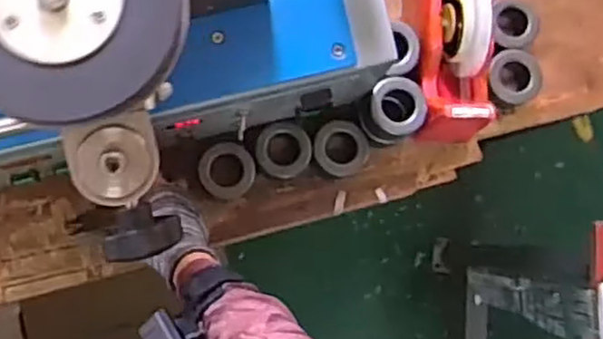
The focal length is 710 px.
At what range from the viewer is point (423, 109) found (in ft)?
2.46

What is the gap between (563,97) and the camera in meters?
0.85

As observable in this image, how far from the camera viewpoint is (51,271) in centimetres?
74.9

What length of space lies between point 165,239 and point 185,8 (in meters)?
0.19

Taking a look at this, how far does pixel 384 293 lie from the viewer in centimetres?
144.5

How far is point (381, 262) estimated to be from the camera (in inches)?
56.66

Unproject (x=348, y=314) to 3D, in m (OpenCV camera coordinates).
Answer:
(0.087, 0.276, 1.406)

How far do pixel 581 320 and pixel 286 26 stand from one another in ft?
1.56

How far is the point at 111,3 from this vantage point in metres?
0.37

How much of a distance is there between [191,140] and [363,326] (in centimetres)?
80.6

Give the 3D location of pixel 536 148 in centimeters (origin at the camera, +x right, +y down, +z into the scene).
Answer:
(47.4, -4.7, 149.6)

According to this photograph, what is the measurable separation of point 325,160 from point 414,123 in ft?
0.33

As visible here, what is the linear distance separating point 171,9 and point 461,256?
3.788ft

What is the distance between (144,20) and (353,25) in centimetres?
29.1

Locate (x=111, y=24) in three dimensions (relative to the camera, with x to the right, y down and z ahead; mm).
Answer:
(-101, -78, 370)

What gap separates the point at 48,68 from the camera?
0.37m

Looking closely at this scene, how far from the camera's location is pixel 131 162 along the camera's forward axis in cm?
48.7

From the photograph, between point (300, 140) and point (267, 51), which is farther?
point (300, 140)

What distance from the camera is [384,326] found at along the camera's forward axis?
55.90 inches
